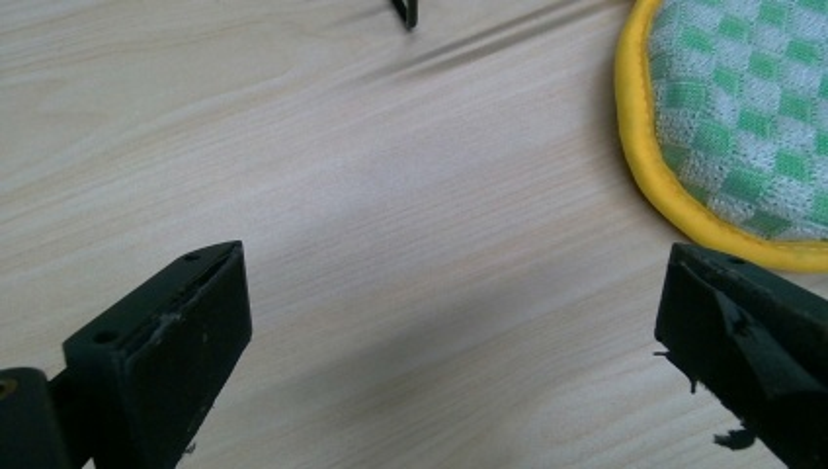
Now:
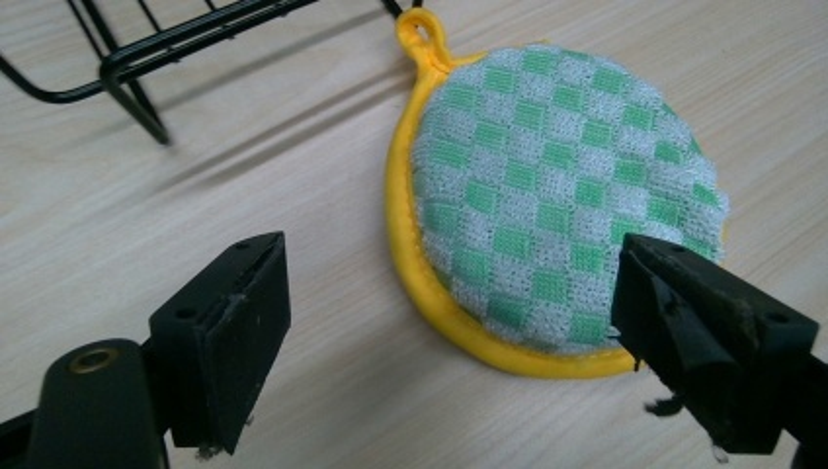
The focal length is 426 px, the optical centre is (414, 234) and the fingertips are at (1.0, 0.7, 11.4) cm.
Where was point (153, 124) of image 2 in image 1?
[406, 9]
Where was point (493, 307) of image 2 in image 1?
[731, 178]
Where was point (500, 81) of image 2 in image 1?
out of view
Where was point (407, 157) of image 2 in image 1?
[641, 49]
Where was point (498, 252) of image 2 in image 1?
[741, 129]
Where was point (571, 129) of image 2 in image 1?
[816, 30]
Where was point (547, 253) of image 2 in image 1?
[790, 135]
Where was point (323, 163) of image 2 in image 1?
[546, 58]
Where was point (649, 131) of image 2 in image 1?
out of view
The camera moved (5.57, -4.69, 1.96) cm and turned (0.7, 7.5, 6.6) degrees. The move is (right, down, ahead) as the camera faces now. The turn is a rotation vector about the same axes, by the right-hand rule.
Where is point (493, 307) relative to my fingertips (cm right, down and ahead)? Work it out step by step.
In image 1: (731, 178)
Lens distortion: small
With the camera's turn undone = (731, 178) rotated by (-0.7, -7.5, -6.6) degrees = (644, 158)
Disparity in x = 644 − 493 = 151 px
Pixels from centre = 644 − 414 = 230 px
Depth = (focal length × move right − pixels from centre × move ahead) ÷ disparity = (426 × 5.57 − 230 × 1.96) ÷ 151 = (2372.82 − 450.8) ÷ 151 = 1922.02 ÷ 151 = 12.7 cm
Right of the camera = (x − centre x) × depth ÷ focal length = (493 − 414) × 12.7 ÷ 426 = 2.4 cm
Down from the camera = (y − centre y) × depth ÷ focal length = (307 − 234) × 12.7 ÷ 426 = 2.2 cm
Offset = (right, down, depth) − fingertips = (2.4, 2.2, 12.7) − (1.0, 0.7, 11.4) = (1.4, 1.5, 1.3) cm
Between the fingers? maybe
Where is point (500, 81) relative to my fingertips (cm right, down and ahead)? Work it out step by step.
In image 1: out of view, so can't triangulate
Estimated depth ≈ 14.4 cm
Right of the camera = (x − centre x) × depth ÷ focal length = (500 − 414) × 14.4 ÷ 426 = 2.9 cm
Down from the camera = (y − centre y) × depth ÷ focal length = (81 − 234) × 14.4 ÷ 426 = -5.2 cm
Offset = (right, down, depth) − fingertips = (2.9, -5.2, 14.4) − (1.0, 0.7, 11.4) = (1.9, -5.9, 3.0) cm
Between the fingers? no
